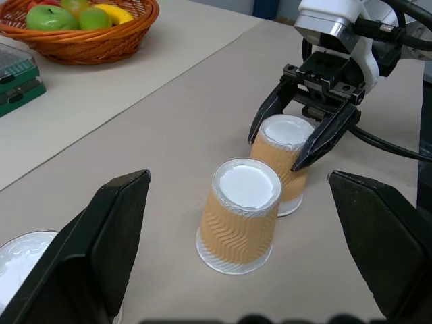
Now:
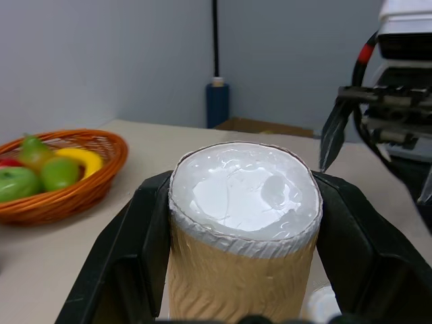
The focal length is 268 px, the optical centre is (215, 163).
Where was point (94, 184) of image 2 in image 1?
[123, 33]
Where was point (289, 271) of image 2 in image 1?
on the gripper
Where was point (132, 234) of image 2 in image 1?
on the gripper
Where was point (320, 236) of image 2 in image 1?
on the gripper
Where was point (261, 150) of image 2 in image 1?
moved
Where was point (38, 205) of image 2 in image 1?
[75, 39]
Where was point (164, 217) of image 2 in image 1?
on the gripper
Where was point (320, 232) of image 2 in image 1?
on the gripper
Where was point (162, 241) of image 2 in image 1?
on the gripper
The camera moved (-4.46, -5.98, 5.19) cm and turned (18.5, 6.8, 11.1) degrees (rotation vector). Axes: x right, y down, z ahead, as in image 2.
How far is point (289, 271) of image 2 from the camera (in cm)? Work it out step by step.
Match in image 1: it moves with the camera, so can't triangulate
Depth ≈ 7.6 cm
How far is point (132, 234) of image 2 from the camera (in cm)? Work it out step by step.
Match in image 1: it moves with the camera, so can't triangulate
Depth ≈ 6.4 cm
